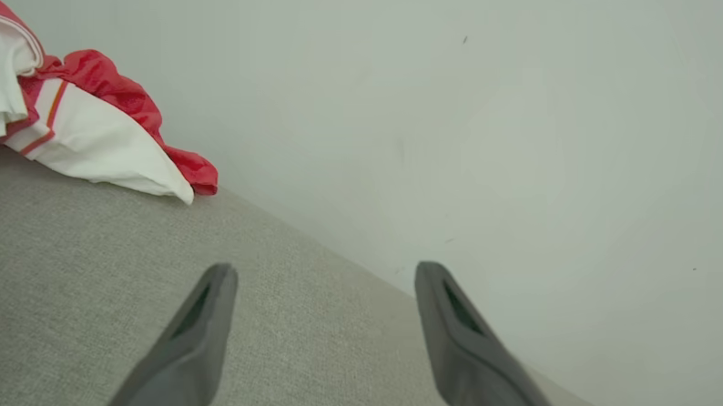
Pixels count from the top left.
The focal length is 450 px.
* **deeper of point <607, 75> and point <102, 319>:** Point <607, 75>.
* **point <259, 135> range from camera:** 630 millimeters.
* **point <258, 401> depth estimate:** 224 millimeters.
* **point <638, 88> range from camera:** 641 millimeters.
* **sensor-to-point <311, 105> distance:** 616 millimeters.
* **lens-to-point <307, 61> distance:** 590 millimeters.
